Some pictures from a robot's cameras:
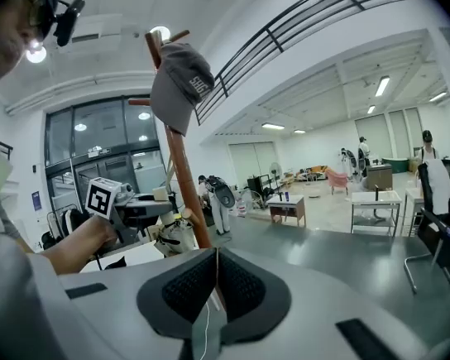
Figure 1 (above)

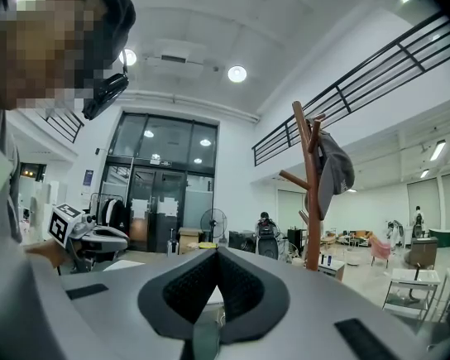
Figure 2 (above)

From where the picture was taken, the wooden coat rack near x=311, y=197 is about 28 centimeters away.
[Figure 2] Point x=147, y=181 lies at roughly 331 centimeters from the camera.
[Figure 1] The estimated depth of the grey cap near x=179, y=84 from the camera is 21 centimeters.
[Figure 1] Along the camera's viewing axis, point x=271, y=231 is 216 centimeters out.
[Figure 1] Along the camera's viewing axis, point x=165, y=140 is 337 centimeters out.
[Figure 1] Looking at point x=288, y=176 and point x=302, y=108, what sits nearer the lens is point x=302, y=108.
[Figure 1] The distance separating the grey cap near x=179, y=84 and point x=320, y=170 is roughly 767 centimeters.
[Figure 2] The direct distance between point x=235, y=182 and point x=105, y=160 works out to 418 centimeters.
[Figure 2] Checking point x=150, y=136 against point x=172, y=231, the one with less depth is point x=172, y=231.
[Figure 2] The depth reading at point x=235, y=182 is 395 centimeters.
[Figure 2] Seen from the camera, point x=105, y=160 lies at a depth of 292 centimeters.
